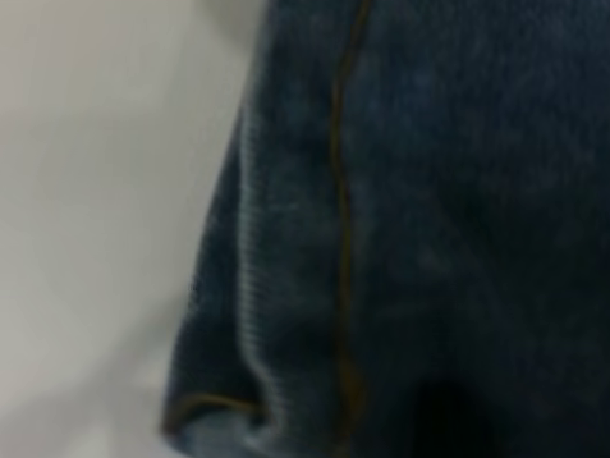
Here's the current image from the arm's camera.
Query: How far is the surface at x=201, y=31 to the surface at x=131, y=449 in m? No need to be exact. Just the number.
Result: 0.07
Query: Using depth, how far is the surface at x=64, y=82 from the surface at x=46, y=138 in m? No need to be exact. Just the number.
Result: 0.01
Query: How far from the camera would you say the surface at x=46, y=138 is in m? No need to be exact. Just the number.
Result: 0.13
Query: how far away is the surface at x=85, y=224 from the camera in this shot
(in m) No need to be exact. Just the number.
Result: 0.13
Query: distance the surface at x=10, y=166 and the surface at x=120, y=424
(in m) No need to be exact. Just the number.
Result: 0.05
Query: Where along the depth axis is the surface at x=10, y=166, counting from the camera in m? No need to be exact. Just the number.
Result: 0.13
Query: depth from camera for the surface at x=201, y=31
(in m) No need to be exact. Just the number.
Result: 0.12
Query: What's the camera's distance to the surface at x=131, y=449 in m? No need to be exact. Just the number.
Result: 0.13
